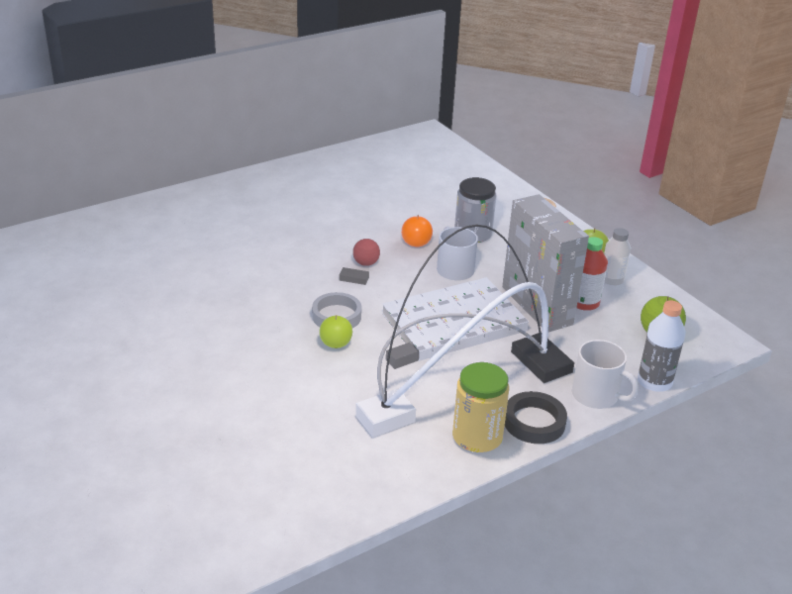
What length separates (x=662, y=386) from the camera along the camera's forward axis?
5.974ft

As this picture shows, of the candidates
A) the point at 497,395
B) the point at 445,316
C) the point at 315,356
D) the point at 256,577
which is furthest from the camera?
the point at 315,356

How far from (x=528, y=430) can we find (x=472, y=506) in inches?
34.52

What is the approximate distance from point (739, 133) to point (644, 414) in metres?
1.965

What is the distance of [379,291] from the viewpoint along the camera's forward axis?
2045mm

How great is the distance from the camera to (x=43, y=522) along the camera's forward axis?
5.010ft

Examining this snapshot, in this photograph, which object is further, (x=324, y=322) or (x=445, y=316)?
(x=324, y=322)

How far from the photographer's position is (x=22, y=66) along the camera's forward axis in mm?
4152

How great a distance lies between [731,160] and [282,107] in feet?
5.892

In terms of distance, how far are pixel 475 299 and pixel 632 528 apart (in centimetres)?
85.0

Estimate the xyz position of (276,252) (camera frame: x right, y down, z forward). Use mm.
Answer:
(-250, -92, 2145)

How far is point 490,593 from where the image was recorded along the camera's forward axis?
90.93 inches

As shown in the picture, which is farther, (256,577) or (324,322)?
(324,322)

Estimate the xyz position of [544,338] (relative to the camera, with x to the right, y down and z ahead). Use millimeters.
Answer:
(270, 74, 1856)

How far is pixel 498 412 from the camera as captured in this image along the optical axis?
1635mm

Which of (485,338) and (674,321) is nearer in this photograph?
(674,321)

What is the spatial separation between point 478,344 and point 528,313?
146 mm

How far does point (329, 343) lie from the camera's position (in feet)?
6.121

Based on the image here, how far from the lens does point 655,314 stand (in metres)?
1.911

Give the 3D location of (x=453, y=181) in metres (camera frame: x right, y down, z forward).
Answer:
(0.137, -0.273, 2.423)

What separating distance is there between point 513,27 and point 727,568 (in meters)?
2.873

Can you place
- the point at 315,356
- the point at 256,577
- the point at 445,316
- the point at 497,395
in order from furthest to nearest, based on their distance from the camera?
the point at 315,356
the point at 445,316
the point at 497,395
the point at 256,577

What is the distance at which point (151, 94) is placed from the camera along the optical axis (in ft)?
7.257
